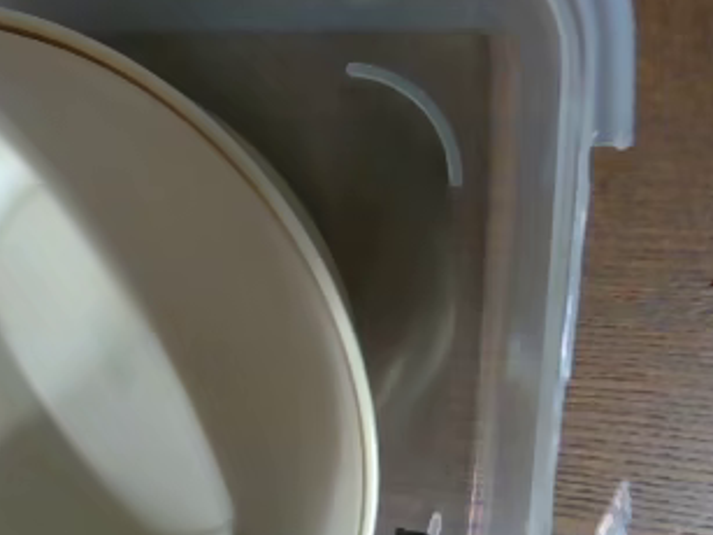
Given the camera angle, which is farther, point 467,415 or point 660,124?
point 467,415

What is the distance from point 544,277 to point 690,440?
0.181 ft

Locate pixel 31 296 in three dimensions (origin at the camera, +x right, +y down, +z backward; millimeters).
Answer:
(-87, 8, -195)

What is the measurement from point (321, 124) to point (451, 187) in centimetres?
3.5

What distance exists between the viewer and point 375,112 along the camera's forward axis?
186mm

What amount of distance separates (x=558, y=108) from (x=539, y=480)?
0.314 ft

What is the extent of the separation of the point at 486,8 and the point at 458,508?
0.13 m

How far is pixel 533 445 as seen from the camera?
0.657 ft

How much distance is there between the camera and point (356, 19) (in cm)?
18.1

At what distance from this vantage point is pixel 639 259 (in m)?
0.18

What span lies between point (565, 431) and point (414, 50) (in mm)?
103

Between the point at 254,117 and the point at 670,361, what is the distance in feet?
0.39

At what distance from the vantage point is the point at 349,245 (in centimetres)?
19.4

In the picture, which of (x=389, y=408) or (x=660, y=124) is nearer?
(x=660, y=124)

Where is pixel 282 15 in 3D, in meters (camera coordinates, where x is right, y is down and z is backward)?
(-0.018, -0.061, -0.184)

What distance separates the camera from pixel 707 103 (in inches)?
6.87

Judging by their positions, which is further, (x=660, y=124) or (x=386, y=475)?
(x=386, y=475)

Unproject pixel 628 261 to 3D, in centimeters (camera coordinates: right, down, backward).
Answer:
(6.4, -0.1, -18.5)

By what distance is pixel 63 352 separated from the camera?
197 millimetres

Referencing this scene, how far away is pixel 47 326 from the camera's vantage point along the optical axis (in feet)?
0.65

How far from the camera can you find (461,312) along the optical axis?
194 mm
